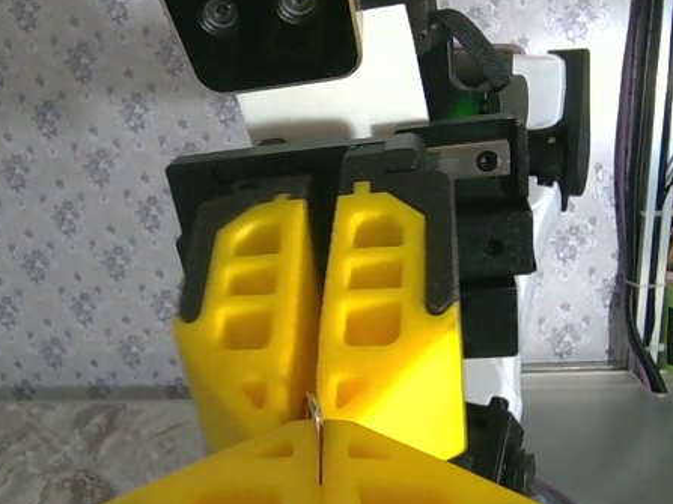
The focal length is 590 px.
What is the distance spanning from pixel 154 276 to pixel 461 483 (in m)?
0.76

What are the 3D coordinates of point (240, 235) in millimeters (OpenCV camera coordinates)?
(-22, -4, 132)

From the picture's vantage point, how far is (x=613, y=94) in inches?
26.66

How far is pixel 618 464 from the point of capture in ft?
1.95

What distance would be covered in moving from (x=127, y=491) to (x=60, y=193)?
1.273 feet

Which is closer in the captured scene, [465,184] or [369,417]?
[369,417]

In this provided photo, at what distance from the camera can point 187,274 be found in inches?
4.99

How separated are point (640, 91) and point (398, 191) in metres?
0.62

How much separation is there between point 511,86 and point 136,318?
658 mm

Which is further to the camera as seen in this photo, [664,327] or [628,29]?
[664,327]

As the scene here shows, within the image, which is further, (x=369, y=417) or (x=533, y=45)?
(x=533, y=45)

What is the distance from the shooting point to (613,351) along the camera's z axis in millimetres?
766

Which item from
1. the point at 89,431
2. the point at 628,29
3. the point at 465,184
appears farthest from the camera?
the point at 89,431

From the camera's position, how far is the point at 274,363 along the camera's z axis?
0.11 m

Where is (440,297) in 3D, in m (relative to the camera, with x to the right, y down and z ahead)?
(0.019, 0.008, 0.111)

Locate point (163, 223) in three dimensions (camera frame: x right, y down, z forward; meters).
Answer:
(-0.226, -0.037, 0.760)

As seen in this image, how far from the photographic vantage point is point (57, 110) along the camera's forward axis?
28.36 inches

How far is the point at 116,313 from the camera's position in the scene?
803 millimetres

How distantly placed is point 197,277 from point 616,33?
67.7 cm

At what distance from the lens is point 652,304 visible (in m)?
0.71

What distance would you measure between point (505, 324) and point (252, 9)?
10.6 centimetres

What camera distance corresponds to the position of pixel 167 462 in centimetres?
62.5

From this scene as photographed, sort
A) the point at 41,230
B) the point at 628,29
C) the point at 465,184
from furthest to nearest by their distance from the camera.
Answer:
the point at 41,230 → the point at 628,29 → the point at 465,184
